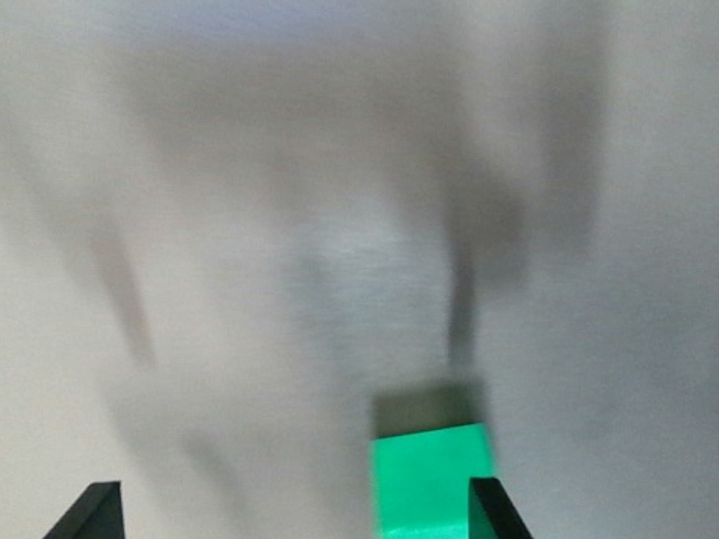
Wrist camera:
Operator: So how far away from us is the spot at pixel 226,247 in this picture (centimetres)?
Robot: Somewhere near 15.2 cm.
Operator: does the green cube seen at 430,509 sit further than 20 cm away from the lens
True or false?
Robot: false
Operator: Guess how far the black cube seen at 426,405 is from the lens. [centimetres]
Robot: It's about 17.6 cm away.
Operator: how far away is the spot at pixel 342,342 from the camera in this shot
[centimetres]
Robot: 16.6 cm or so.
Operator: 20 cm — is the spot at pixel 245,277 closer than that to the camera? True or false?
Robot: true
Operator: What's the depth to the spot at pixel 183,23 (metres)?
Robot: I'd say 0.128 m.
